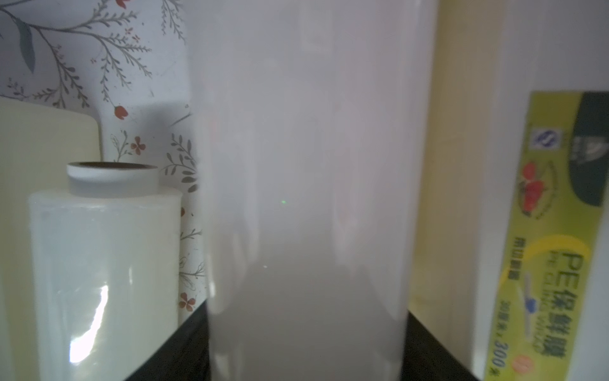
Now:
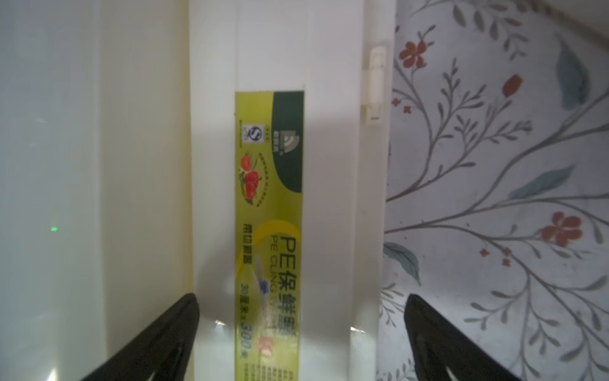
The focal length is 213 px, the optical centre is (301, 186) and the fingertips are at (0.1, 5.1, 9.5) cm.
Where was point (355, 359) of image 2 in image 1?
out of view
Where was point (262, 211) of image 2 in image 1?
[542, 225]
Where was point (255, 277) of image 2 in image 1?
[521, 294]
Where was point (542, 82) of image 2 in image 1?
out of view
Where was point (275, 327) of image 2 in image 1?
[539, 347]
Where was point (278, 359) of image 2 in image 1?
[537, 379]
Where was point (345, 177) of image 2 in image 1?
out of view
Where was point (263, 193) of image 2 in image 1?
[547, 205]
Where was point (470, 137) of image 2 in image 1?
out of view
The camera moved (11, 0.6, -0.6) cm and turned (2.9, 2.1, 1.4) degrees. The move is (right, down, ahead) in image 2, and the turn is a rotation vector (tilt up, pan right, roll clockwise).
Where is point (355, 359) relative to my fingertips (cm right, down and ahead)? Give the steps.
Match in image 1: out of view, so can't triangulate
Estimated depth ≈ 9.4 cm
Right of the camera ≈ 2.4 cm
Down from the camera ≈ 7.1 cm
From the fingertips = (right, down, depth) − fingertips = (2.4, 7.1, 9.4) − (0.1, 5.1, 9.5) = (2.3, 2.0, -0.1) cm
Would closing now pinch that exact spot? maybe
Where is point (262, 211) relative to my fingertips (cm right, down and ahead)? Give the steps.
Match in image 1: (542, 225)
Lens distortion: small
Corrected for the turn = (542, 225) rotated by (-2.9, -2.1, -1.4) degrees = (528, 229)
Parallax in x = 528 − 262 = 266 px
Pixels from centre = 528 − 301 = 227 px
Depth = (focal length × move right − pixels from centre × move ahead) / parallax = (213 × 11 − 227 × (-0.6)) / 266 = (2343 − (-136.2)) / 266 = 2479.2 / 266 = 9.3 cm
Right of the camera = (x − centre x) × depth / focal length = (262 − 301) × 9.3 / 213 = -1.7 cm
Down from the camera = (y − centre y) × depth / focal length = (211 − 186) × 9.3 / 213 = 1.1 cm
From the fingertips = (right, down, depth) − fingertips = (-1.7, 1.1, 9.3) − (0.1, 5.1, 9.5) = (-1.8, -4.0, -0.2) cm
Would closing now pinch that exact spot? no
